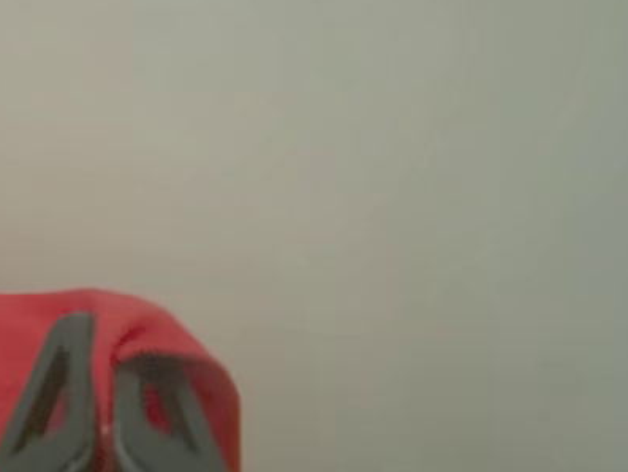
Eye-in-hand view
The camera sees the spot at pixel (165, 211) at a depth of 36 cm.
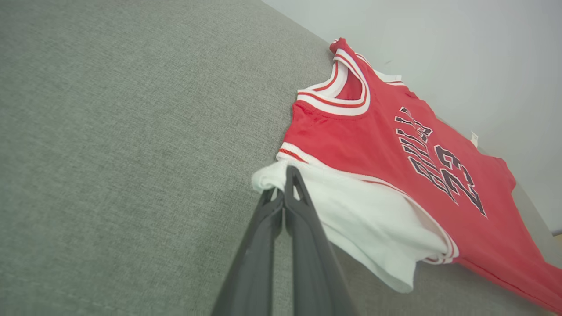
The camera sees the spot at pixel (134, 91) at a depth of 16 cm.
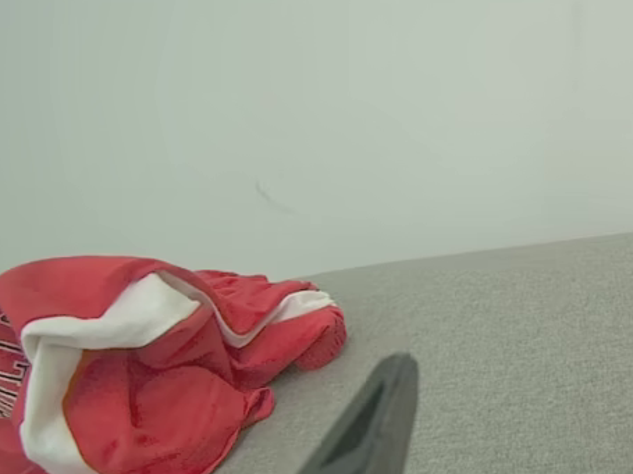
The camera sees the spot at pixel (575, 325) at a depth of 34 cm.
